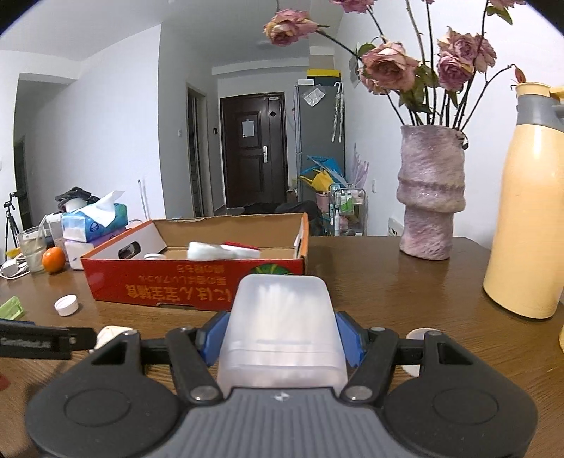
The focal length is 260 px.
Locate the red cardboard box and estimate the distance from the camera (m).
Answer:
(197, 278), 0.288 m

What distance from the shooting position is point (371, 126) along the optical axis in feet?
5.307

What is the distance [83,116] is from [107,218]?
3159 millimetres

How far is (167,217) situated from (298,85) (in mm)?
2070

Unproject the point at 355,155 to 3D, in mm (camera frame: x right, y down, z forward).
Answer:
(656, -895, 2204)

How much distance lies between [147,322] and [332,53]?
12.521 feet

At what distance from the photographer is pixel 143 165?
2.413m

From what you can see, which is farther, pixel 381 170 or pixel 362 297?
pixel 381 170

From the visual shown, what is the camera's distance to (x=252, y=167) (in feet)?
14.775

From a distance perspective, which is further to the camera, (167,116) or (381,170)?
(167,116)

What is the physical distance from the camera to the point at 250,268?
0.910ft

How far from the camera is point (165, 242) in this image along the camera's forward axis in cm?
52.0

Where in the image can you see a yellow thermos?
(525,218)

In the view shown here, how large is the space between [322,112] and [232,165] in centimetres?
234.7

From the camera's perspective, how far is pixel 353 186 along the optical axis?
2108mm

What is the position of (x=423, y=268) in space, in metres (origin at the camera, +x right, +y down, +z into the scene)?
(0.236, 0.023, 0.397)

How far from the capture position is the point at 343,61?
2195 mm

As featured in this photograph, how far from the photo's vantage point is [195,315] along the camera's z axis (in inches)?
11.66

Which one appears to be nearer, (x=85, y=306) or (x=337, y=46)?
(x=85, y=306)

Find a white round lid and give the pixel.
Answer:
(421,335)
